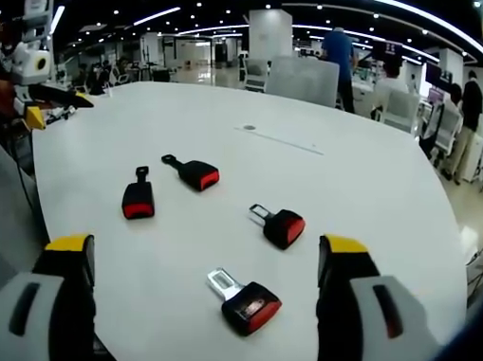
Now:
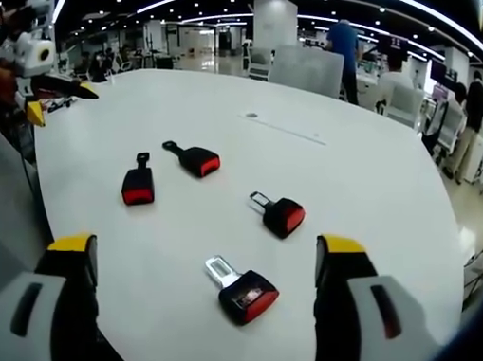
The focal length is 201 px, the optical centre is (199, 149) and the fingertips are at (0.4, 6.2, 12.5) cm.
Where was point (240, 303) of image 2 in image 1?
[244, 314]
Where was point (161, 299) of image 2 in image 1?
[164, 312]
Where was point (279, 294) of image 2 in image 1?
[282, 304]
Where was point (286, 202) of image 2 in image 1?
[286, 213]
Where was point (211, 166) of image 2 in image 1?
[210, 179]
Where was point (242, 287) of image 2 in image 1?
[245, 298]
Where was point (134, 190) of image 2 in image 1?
[134, 204]
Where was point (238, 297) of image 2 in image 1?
[241, 309]
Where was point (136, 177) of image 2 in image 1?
[136, 191]
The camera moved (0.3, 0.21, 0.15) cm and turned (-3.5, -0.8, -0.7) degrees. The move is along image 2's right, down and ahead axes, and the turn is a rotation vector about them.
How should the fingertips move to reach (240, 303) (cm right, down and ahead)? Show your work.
Same point in image 1: (244, 314)
Lens distortion: too large to triangulate
Depth by eye ≈ 14.3 cm
Right of the camera ≈ 3.8 cm
Down from the camera ≈ 14.3 cm
From the fingertips = (right, down, depth) - fingertips = (3.8, 14.3, 14.3) - (0.4, 6.2, 12.5) = (3.4, 8.1, 1.8) cm
Is that point where the fingertips would close? no
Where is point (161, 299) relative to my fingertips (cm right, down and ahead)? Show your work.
Same point in image 1: (164, 312)
Lens distortion: too large to triangulate
Depth by eye ≈ 16.9 cm
Right of the camera ≈ -4.1 cm
Down from the camera ≈ 16.2 cm
From the fingertips = (right, down, depth) - fingertips = (-4.1, 16.2, 16.9) - (0.4, 6.2, 12.5) = (-4.5, 10.0, 4.4) cm
Is that point where the fingertips would close? no
